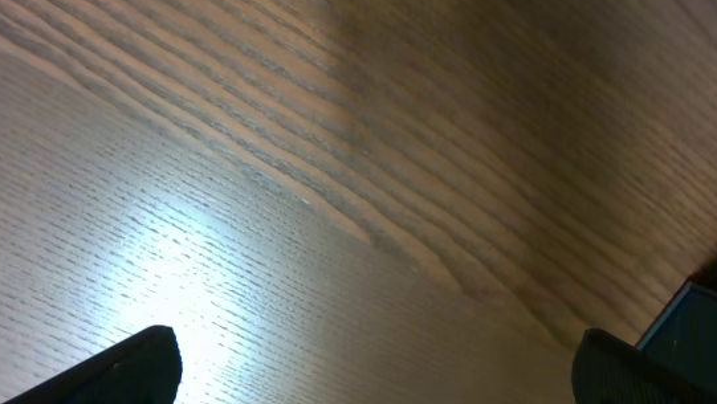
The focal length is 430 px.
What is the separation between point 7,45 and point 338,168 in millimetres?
157

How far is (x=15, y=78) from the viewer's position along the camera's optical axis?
0.645ft

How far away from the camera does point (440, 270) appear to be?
24.3 centimetres

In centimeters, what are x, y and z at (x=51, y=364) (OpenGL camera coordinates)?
(-16.1, -8.5, -22.9)

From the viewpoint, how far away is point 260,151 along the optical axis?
8.52 inches

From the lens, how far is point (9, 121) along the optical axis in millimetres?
201

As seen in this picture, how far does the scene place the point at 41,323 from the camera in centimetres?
22.4

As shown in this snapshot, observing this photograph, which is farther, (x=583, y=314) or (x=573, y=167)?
(x=583, y=314)

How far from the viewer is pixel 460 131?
22.6cm

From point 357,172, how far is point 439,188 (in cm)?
4.6

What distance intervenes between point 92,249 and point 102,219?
17 millimetres

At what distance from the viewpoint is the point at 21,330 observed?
223 millimetres

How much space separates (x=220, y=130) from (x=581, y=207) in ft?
0.663

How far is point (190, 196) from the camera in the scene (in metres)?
0.218

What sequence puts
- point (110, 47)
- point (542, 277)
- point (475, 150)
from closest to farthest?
point (110, 47), point (475, 150), point (542, 277)

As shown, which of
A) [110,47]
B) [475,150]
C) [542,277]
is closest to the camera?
[110,47]

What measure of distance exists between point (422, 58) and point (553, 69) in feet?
0.236

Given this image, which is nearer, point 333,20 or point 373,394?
point 333,20

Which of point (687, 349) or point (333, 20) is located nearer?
point (333, 20)

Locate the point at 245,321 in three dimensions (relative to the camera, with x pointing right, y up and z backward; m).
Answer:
(-0.061, -0.065, -0.236)

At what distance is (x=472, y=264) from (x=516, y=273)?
2.8 cm

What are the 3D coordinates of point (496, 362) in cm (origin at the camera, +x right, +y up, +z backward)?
(8.5, -9.8, -26.1)

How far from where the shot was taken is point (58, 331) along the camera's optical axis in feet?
0.741
